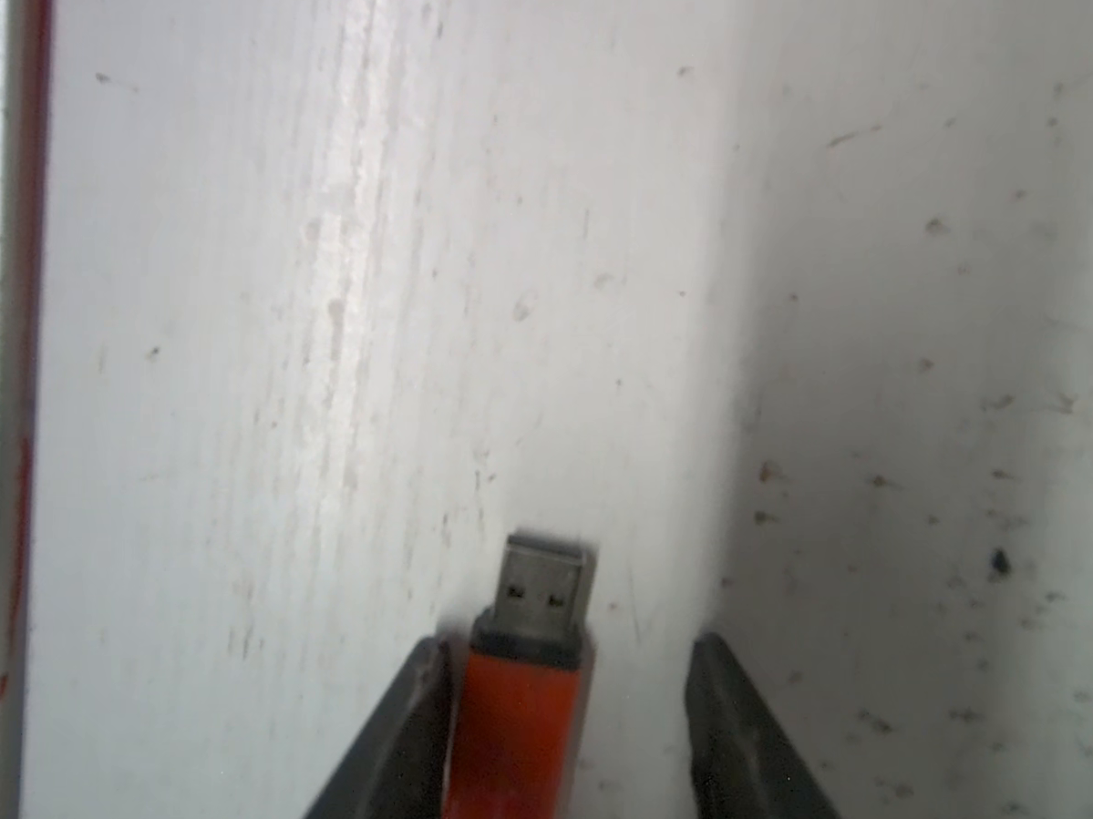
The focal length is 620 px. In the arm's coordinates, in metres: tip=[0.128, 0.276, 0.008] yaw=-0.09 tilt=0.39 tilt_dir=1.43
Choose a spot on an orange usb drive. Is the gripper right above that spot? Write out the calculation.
Orange usb drive: pixel (526, 643)
Where the gripper would land: (576, 672)
Offset right in the picture ≈ -0.008 m
Offset up in the picture ≈ 0.007 m
Picture right, in the arm's axes = (cos(yaw), sin(yaw)) = (cos(-0.09), sin(-0.09)) = (0.996, -0.090)
Picture up, in the arm's axes = (-sin(yaw), cos(yaw)) = (0.090, 0.996)
Move = offset right × picture right + offset up × picture up = -0.008 × (0.996, -0.090) + 0.007 × (0.090, 0.996) = (-0.007, 0.008) m
New position = tip + move = (0.128, 0.276) + (-0.007, 0.008) = (0.121, 0.284) m
Distance to move = √((-0.007)² + 0.008²) = 0.011 m
Lined up (within 0.02 m)? 0.011 < 0.02, so yes
